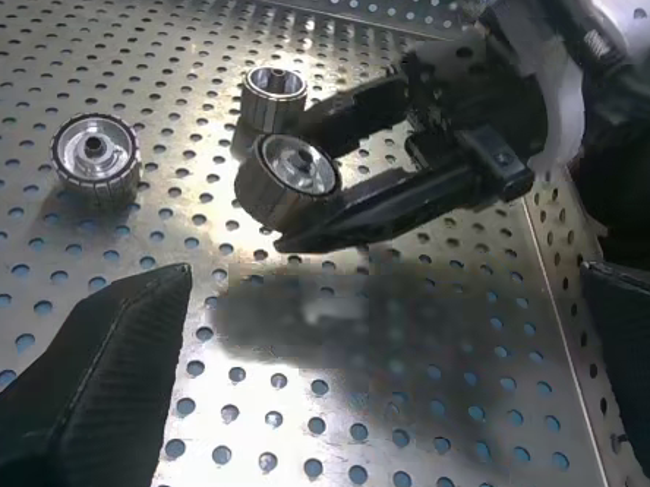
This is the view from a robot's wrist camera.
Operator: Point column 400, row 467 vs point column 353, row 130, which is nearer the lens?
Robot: Point column 400, row 467.
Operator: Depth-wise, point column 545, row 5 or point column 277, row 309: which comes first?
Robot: Point column 545, row 5.
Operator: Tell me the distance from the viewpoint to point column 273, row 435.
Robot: Approx. 19.5 cm.
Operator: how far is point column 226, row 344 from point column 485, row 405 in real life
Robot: Approx. 10.1 cm.
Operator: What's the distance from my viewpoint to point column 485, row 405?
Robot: Approx. 21.9 cm.
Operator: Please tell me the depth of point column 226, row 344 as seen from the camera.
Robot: Approx. 21.8 cm.
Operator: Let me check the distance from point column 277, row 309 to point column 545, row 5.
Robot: Approx. 14.7 cm.
